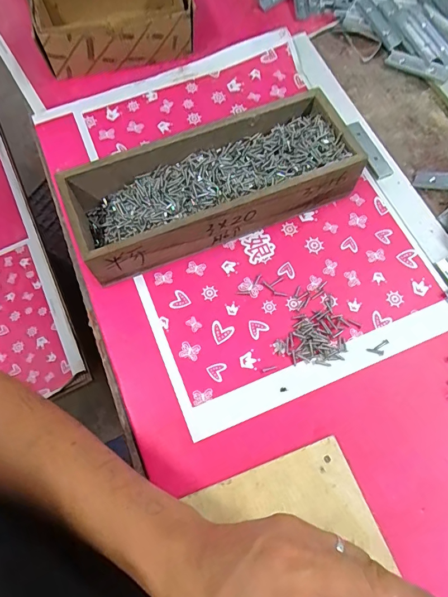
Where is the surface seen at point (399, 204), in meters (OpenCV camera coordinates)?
(0.191, -0.103, 0.442)

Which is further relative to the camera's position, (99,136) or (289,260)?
(99,136)

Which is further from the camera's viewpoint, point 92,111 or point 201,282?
point 92,111

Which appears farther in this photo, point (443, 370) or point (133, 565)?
point (443, 370)

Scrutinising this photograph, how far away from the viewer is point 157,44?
491 mm

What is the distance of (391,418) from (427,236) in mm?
194

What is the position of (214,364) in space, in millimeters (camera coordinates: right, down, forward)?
(-9, 61, 376)

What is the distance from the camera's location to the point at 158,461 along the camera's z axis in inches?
13.57

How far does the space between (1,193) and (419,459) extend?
3.149ft

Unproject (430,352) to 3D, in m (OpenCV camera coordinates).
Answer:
(0.193, 0.051, 0.378)

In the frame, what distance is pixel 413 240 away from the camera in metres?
0.422

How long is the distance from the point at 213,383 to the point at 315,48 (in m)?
0.448

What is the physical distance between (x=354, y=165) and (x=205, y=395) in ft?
0.852

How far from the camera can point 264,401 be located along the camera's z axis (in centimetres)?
36.3

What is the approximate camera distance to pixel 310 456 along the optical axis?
0.340 metres

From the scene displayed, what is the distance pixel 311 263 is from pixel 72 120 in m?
0.344

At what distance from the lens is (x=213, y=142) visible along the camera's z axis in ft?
1.349

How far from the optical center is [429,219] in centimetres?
43.3

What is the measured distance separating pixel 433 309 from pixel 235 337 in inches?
7.63

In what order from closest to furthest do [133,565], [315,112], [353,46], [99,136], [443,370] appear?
1. [133,565]
2. [443,370]
3. [315,112]
4. [99,136]
5. [353,46]

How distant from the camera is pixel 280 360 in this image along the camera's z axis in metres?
0.377

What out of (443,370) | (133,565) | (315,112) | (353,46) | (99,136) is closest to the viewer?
(133,565)

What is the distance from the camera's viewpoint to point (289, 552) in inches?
8.23
